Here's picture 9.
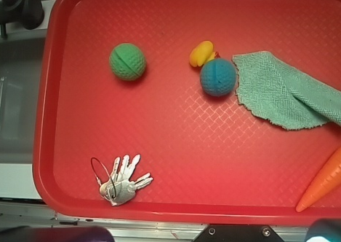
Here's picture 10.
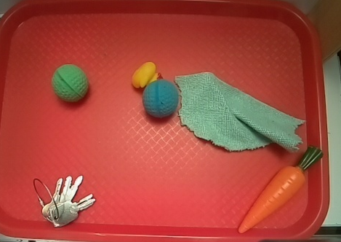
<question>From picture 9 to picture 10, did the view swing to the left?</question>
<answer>No</answer>
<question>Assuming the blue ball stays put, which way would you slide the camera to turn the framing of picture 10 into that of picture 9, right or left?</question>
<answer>Left</answer>
